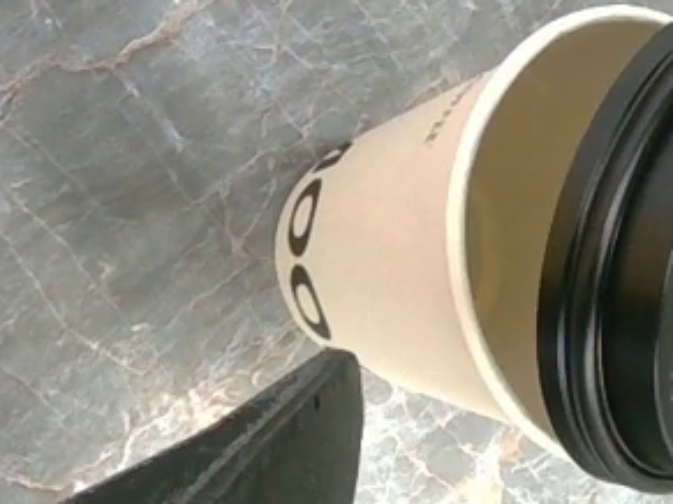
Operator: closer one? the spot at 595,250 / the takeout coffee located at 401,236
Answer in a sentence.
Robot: In the depth comparison of the spot at 595,250 and the takeout coffee located at 401,236, the closer one is the spot at 595,250.
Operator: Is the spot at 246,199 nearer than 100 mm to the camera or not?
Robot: no
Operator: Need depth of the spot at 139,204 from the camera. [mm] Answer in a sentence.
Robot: The spot at 139,204 is at a depth of 256 mm.
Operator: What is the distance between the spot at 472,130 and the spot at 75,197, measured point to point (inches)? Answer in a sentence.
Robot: The distance separating the spot at 472,130 and the spot at 75,197 is roughly 4.5 in.
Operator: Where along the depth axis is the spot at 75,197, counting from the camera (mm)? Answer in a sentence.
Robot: The depth of the spot at 75,197 is 251 mm.
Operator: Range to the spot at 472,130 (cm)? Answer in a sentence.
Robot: In camera coordinates, the spot at 472,130 has a depth of 17.1 cm.
